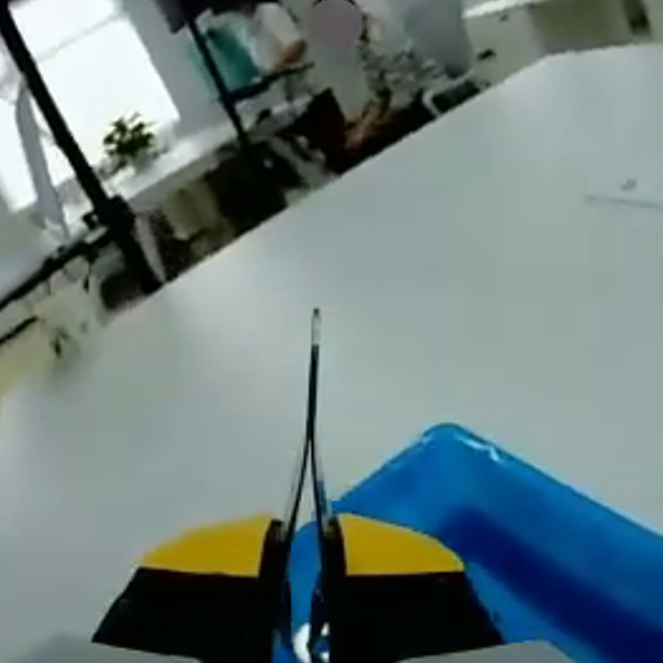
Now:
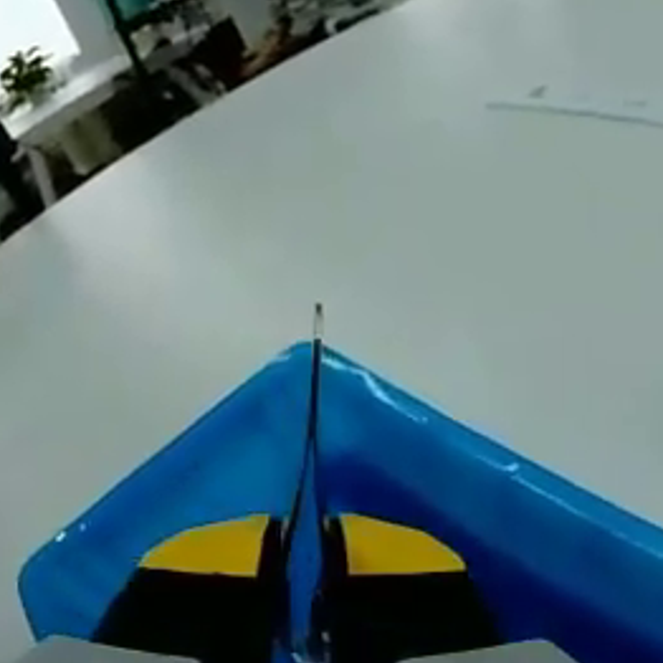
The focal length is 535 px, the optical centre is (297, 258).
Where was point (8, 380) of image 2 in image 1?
[147, 442]
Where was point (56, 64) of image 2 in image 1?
[159, 131]
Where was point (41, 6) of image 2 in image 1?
[141, 71]
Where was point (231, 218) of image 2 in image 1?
[356, 304]
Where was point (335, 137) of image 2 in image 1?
[447, 228]
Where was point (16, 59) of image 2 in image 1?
[119, 124]
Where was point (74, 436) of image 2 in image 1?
[219, 494]
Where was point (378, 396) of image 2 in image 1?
[501, 465]
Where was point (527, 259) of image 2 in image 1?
[617, 348]
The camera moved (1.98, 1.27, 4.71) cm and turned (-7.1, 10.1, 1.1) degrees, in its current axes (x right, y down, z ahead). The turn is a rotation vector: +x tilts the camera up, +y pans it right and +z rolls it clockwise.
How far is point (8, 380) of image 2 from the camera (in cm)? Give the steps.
In image 1: (147, 442)
Lens distortion: too large to triangulate
Depth: about 32.5 cm
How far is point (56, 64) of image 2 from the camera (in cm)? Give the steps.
In image 1: (159, 131)
Lens distortion: too large to triangulate
Depth: about 382.3 cm
